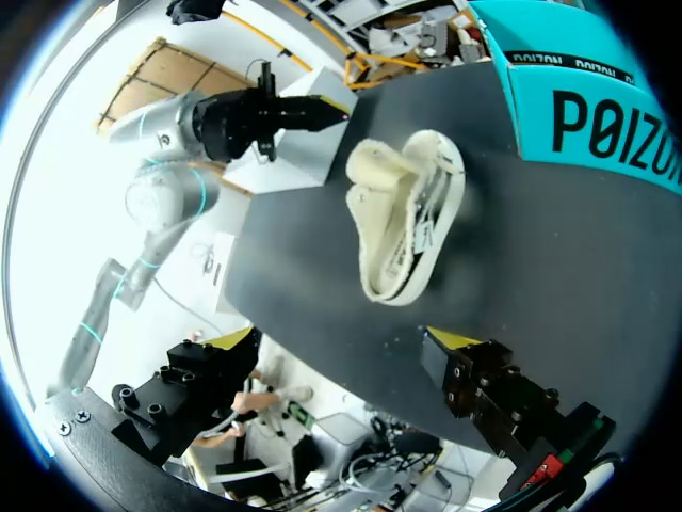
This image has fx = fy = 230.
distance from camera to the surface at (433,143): 9.5 inches
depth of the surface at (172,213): 10.4 inches
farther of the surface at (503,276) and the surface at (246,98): the surface at (503,276)
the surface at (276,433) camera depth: 52.5 inches
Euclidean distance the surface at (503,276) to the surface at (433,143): 7.2 inches
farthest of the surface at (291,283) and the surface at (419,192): the surface at (291,283)
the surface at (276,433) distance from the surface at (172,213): 73.8 inches
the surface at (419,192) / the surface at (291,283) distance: 13.2 inches
